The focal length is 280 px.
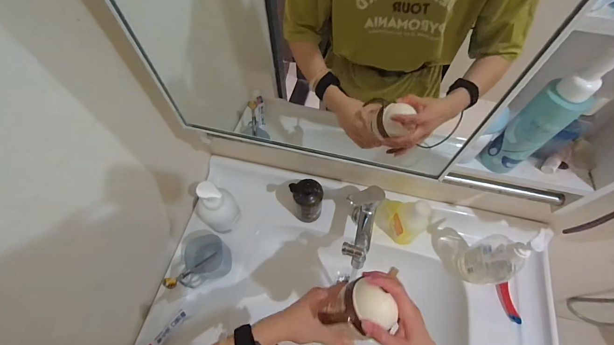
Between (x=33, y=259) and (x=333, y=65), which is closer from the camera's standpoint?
(x=33, y=259)

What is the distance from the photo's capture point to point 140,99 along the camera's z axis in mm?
566

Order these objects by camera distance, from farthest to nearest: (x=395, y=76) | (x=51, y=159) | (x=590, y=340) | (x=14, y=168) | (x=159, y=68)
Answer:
(x=590, y=340) → (x=395, y=76) → (x=159, y=68) → (x=51, y=159) → (x=14, y=168)

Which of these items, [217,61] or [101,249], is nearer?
[101,249]

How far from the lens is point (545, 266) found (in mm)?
605

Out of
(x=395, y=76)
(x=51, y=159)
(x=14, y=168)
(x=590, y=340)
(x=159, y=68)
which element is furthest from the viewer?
(x=590, y=340)

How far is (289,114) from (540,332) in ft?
2.564

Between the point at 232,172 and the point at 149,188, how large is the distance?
26.7 centimetres

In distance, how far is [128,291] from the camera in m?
0.547

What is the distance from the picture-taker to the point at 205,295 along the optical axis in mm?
619

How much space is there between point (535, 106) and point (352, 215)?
45.4 centimetres

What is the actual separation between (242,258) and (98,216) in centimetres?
30.6

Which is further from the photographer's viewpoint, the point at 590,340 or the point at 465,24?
the point at 590,340

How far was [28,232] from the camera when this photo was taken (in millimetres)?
336

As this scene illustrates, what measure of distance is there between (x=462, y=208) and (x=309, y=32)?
20.91 inches

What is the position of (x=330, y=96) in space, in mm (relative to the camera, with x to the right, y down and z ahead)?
(51, -169, 631)

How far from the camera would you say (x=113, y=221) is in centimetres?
48.1

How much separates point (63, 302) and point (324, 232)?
49.7cm

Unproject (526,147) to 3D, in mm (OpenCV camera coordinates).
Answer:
(254, -29, 330)

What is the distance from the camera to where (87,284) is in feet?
1.512

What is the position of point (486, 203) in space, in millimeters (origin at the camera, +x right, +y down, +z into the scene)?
(402, 69, 636)

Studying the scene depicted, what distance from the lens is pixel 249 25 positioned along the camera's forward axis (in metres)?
0.799

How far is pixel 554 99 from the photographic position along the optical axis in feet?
0.927
